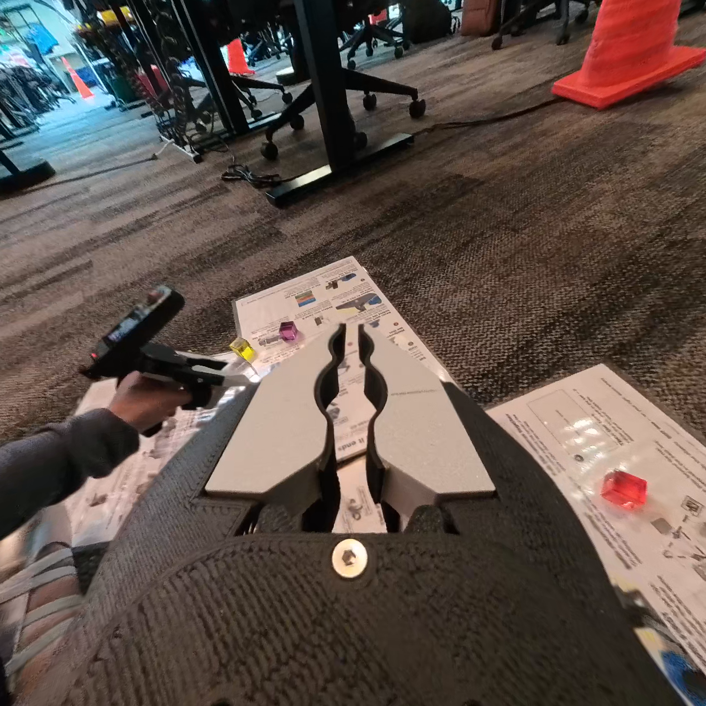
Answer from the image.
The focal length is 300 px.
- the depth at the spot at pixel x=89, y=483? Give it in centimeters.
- 42.8 centimetres
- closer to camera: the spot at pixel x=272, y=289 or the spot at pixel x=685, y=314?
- The spot at pixel x=685, y=314
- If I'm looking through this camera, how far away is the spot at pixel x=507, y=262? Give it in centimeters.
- 56.5 centimetres
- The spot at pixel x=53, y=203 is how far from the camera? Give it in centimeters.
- 148.0 centimetres
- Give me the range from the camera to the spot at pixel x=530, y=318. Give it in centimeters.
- 47.0 centimetres
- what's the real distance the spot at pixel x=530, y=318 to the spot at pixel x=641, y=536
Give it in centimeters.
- 29.7 centimetres
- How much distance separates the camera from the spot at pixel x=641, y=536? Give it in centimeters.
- 27.9 centimetres
